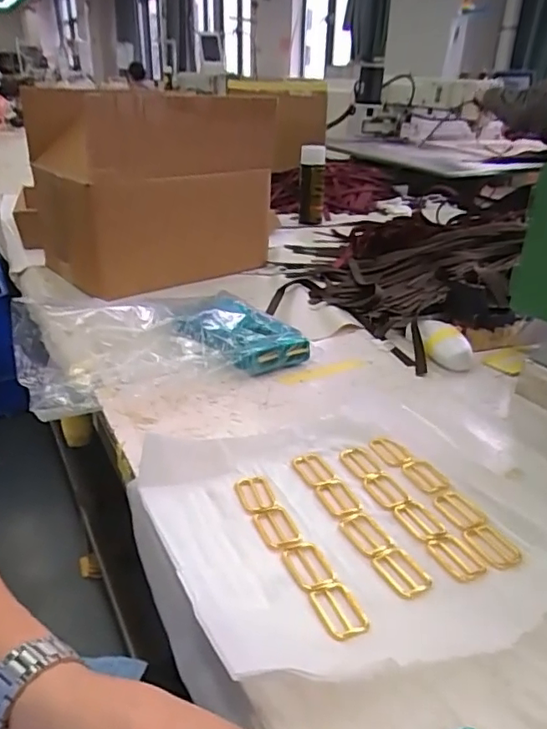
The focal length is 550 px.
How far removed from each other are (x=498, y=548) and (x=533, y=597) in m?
0.071

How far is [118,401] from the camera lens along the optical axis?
66.1 cm

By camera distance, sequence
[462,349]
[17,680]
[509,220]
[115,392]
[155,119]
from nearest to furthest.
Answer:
1. [17,680]
2. [115,392]
3. [462,349]
4. [155,119]
5. [509,220]

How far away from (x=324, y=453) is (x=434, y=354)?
28.4cm

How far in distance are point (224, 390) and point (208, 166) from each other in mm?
579

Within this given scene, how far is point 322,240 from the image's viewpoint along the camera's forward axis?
1.383 metres

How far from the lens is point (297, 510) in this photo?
1.640 ft

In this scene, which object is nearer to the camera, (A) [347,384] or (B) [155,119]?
(A) [347,384]

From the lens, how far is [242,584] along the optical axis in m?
0.415

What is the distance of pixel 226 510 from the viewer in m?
0.500

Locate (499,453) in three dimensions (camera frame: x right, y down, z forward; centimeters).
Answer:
(23.9, 9.4, 58.5)

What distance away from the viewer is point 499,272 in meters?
0.862

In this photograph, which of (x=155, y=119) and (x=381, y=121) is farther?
(x=381, y=121)

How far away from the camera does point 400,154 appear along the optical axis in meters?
2.120

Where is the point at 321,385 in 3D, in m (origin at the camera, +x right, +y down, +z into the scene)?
(0.060, 0.027, 0.692)

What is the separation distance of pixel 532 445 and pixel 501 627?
278mm

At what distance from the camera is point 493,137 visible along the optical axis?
2.147m

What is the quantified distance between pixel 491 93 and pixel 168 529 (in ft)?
6.181

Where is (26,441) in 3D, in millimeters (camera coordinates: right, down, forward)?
(-835, 261, 1869)

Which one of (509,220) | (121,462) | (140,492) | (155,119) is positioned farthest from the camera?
(509,220)

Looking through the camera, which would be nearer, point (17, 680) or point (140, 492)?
point (17, 680)

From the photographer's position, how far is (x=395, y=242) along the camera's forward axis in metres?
1.204

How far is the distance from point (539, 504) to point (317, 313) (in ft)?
1.766
